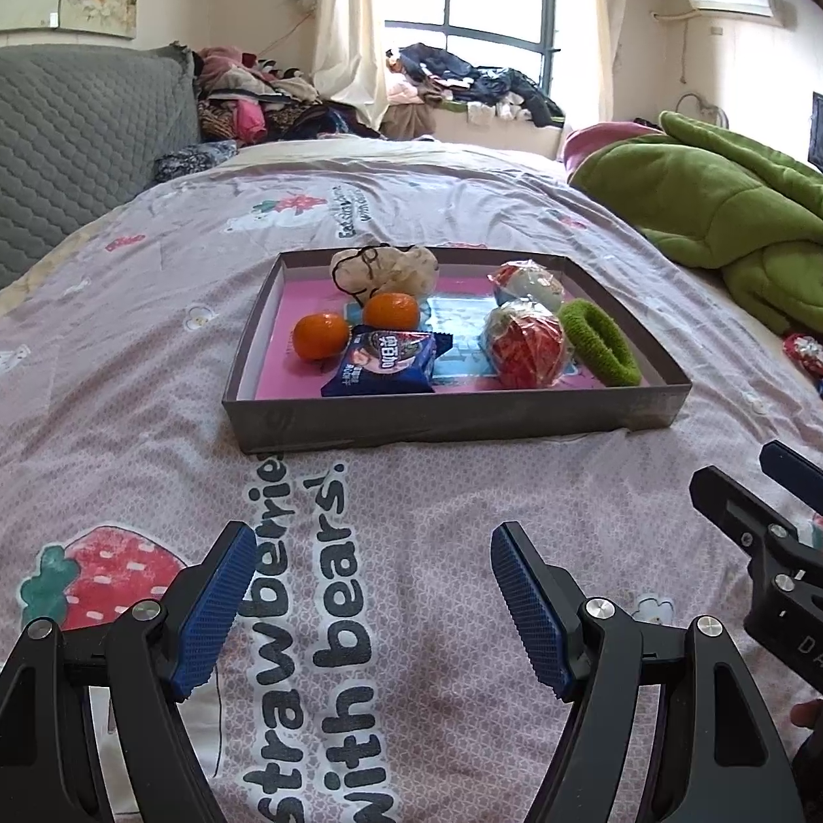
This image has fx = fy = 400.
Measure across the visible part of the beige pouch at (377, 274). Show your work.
Physical size ≈ 8.1 cm
Edge pixels: (331, 276), (438, 273)
Size in the image = √((438 - 331)² + (276 - 273)²) = 107 px
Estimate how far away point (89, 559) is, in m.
0.152
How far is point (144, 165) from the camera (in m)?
0.896
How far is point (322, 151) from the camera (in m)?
1.116
